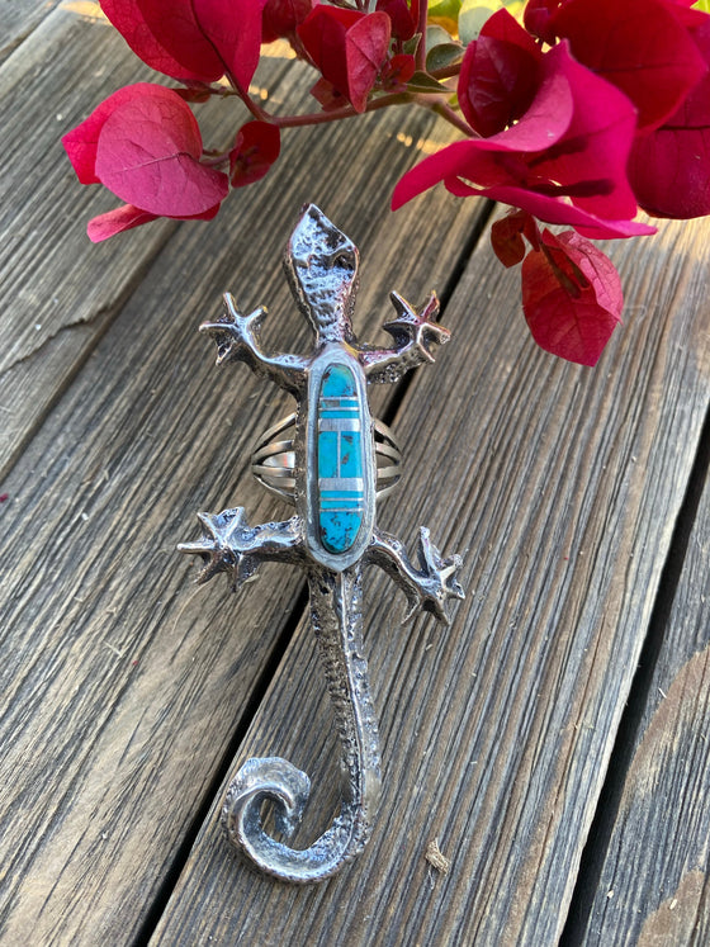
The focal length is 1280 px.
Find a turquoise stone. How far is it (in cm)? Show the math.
Position in the image: (340, 460)
Endpoints: (339, 365), (340, 552)
Size in the image = √((340 - 339)² + (552 - 365)²) = 187 px
Physical size ≈ 3.1 cm
Depth = focal length · physical size / size in the image = 1280 · 3.1 / 187 = 21.2 cm
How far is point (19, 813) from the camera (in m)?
0.219
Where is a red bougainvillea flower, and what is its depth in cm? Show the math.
Position in the image: (548, 152)
Endpoints: (398, 183), (632, 140)
Size in the image = √((632 - 398)² + (183 - 140)²) = 238 px
Physical size ≈ 3.4 cm
Depth = focal length · physical size / size in the image = 1280 · 3.4 / 238 = 18.3 cm
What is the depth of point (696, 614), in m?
0.239
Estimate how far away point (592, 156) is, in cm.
18.2
